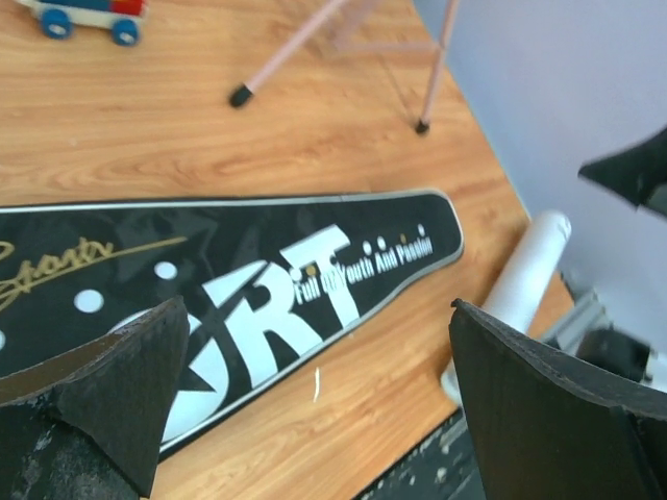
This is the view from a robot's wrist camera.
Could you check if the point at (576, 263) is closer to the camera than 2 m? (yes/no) Yes.
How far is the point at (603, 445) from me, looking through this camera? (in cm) That's 6.9 cm.
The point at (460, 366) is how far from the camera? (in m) Depth: 0.140 m.
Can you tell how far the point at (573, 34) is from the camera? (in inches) The point at (573, 34) sits about 29.9 in away.
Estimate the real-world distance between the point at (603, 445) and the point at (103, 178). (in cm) It comes to 43.3 cm.
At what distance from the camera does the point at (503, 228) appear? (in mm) Its depth is about 755 mm.
